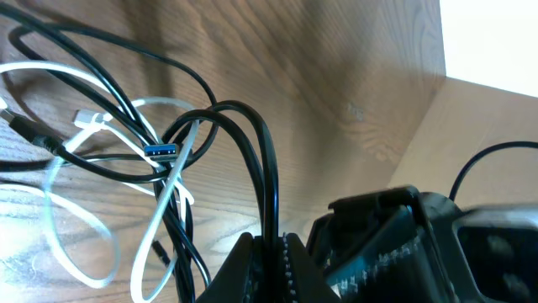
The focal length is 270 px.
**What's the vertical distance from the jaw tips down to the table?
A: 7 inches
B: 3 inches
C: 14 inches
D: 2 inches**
A

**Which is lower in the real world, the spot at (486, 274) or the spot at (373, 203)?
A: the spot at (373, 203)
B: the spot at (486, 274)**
A

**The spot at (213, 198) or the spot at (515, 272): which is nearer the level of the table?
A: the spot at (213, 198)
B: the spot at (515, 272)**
A

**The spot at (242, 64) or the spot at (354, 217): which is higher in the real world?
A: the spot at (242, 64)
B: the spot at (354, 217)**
B

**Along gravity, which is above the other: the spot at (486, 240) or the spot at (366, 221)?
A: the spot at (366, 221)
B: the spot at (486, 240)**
B

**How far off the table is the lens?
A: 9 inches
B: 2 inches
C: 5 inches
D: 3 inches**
A

